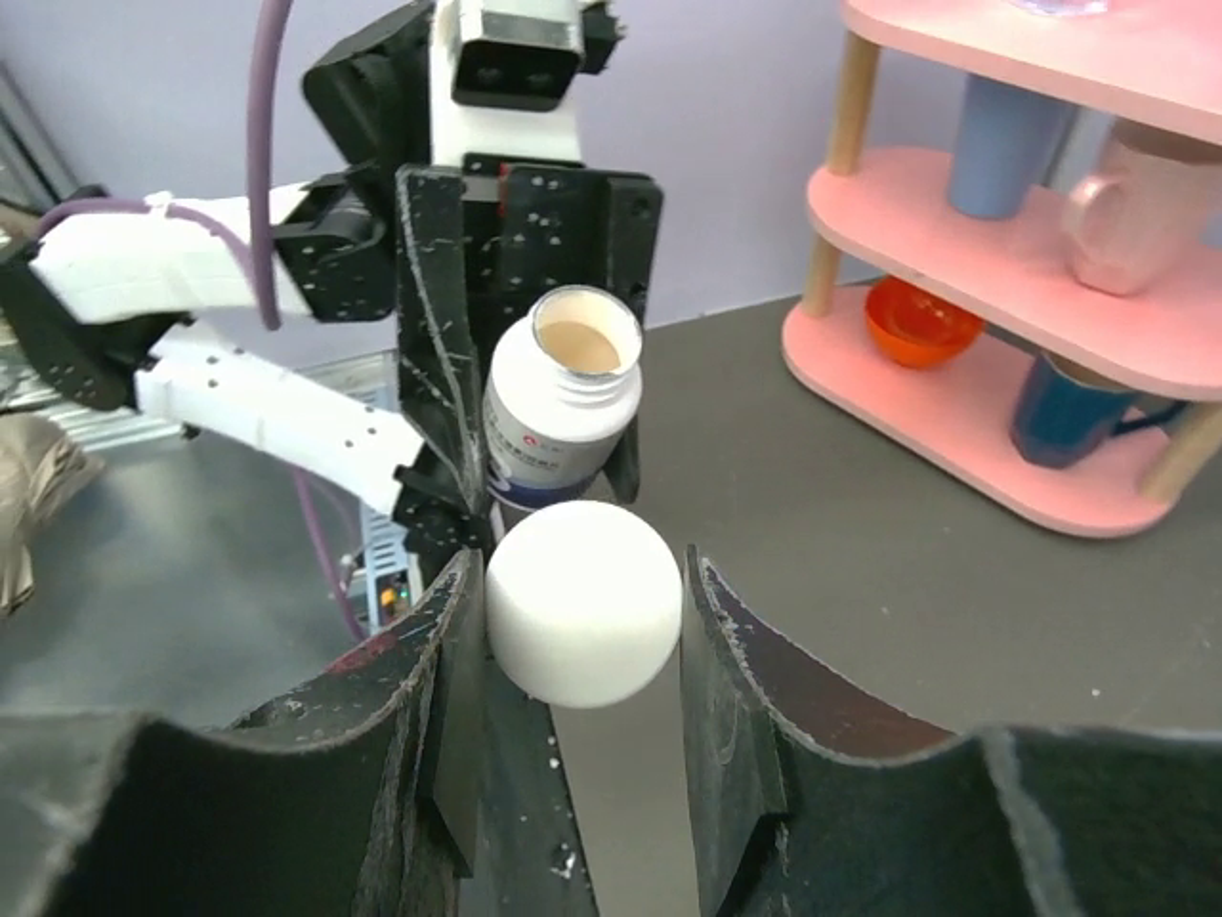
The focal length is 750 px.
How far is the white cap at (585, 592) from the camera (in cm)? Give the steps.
Physical size ≈ 3.8 cm
Edge pixels: (585, 501), (585, 707)
Size in the image = 707 − 501 = 206 px
Depth = focal length × physical size / size in the image = 750 × 3.8 / 206 = 13.8 cm
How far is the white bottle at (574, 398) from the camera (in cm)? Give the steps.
Physical size ≈ 5.0 cm
Edge pixels: (486, 395), (639, 401)
Size in the image = √((639 − 486)² + (401 − 395)²) = 153 px
Depth = focal length × physical size / size in the image = 750 × 5.0 / 153 = 24.5 cm
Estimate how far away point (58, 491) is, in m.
0.697
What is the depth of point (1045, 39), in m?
0.472
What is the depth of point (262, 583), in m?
0.660
